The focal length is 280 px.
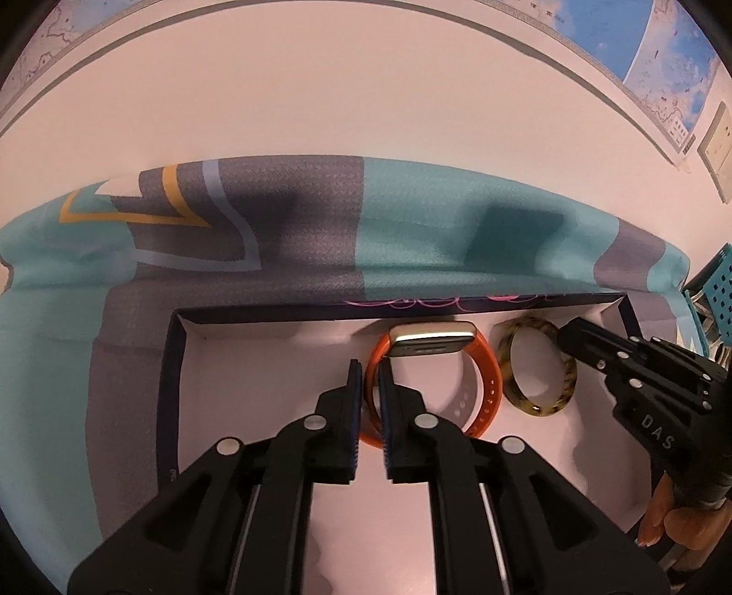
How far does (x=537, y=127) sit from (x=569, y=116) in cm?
2.8

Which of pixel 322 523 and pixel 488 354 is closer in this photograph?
pixel 322 523

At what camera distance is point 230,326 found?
0.117 metres

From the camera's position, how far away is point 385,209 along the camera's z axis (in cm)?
16.1

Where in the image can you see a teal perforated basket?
(714, 293)

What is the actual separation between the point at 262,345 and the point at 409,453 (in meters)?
0.088

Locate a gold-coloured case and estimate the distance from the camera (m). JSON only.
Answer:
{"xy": [431, 339], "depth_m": 0.121}

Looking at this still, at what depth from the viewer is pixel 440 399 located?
0.129 metres

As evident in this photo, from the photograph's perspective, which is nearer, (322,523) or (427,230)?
(322,523)

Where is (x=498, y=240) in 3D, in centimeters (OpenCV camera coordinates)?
(9.5, -4.0, 18.8)

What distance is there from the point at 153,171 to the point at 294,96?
0.100 metres

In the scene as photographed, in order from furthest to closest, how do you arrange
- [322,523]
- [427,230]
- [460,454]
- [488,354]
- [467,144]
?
[427,230] → [467,144] → [488,354] → [322,523] → [460,454]

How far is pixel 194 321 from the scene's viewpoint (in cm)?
11.0

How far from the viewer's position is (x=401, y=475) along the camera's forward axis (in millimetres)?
66

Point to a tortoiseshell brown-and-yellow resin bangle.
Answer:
[549,403]

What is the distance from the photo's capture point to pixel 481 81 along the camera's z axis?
0.360 feet

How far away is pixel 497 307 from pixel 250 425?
134mm

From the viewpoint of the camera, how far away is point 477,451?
0.233 feet

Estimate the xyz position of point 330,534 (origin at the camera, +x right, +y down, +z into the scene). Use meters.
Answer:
(-0.017, 0.106, 0.091)

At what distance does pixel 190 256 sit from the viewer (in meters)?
0.165
